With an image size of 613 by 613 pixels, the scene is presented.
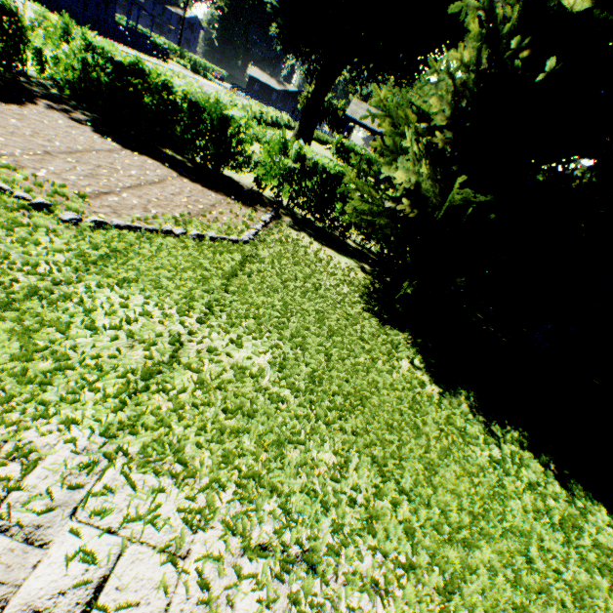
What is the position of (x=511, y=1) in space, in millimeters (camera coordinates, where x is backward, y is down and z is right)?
(-5123, -4985, 3351)

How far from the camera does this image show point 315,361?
4.11 m

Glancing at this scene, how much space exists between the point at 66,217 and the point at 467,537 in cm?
597

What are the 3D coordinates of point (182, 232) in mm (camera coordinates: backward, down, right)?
(-5281, -1253, -2116)

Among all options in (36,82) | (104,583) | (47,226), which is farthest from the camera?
(36,82)

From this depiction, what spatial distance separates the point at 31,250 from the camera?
356 cm

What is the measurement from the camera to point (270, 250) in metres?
6.59

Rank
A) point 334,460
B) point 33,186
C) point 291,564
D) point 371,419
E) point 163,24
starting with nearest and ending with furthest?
1. point 291,564
2. point 334,460
3. point 371,419
4. point 33,186
5. point 163,24

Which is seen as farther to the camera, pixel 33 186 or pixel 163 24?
pixel 163 24

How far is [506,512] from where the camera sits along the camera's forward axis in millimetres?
3427

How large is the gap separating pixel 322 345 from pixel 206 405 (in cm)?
198

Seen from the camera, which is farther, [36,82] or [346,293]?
[36,82]

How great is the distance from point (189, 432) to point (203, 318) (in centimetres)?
162

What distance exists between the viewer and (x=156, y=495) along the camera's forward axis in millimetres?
2173

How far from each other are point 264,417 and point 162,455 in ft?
3.25

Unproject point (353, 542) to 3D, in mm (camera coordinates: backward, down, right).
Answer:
(-2516, 1894, 378)

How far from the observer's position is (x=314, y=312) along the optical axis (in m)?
5.22

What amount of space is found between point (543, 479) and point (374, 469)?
281cm

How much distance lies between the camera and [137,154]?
305 inches

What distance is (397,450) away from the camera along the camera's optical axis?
356 centimetres

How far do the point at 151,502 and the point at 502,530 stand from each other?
3.46m

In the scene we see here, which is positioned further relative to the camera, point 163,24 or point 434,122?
point 163,24

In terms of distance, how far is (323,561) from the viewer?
2303 millimetres
